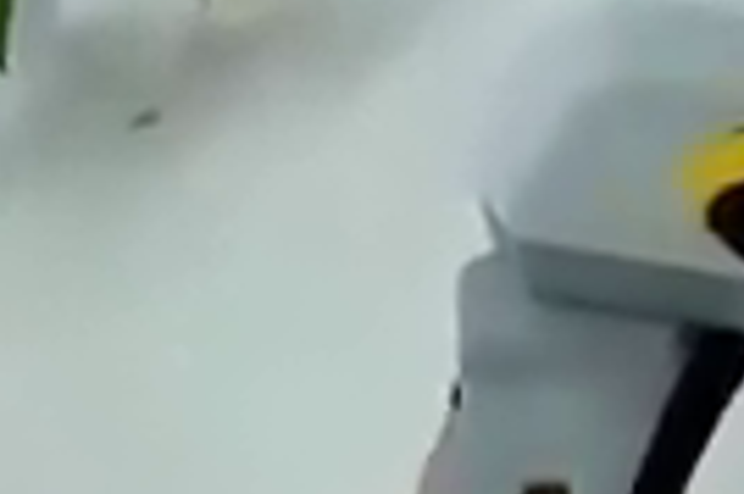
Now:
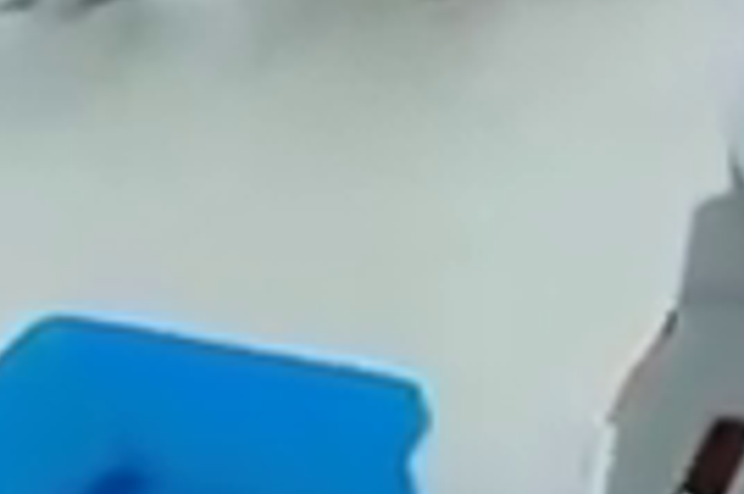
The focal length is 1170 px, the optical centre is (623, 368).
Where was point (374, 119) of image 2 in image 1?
[64, 263]
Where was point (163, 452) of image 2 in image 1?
out of view
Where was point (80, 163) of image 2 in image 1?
out of view
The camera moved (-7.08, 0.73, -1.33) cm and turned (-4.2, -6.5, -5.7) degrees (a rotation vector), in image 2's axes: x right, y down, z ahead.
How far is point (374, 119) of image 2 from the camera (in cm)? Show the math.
Match in image 1: (64, 263)
Lens distortion: too large to triangulate
Depth by eye: about 48.8 cm
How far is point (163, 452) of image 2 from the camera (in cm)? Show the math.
Match in image 1: out of view, so can't triangulate
Depth by eye: about 29.6 cm
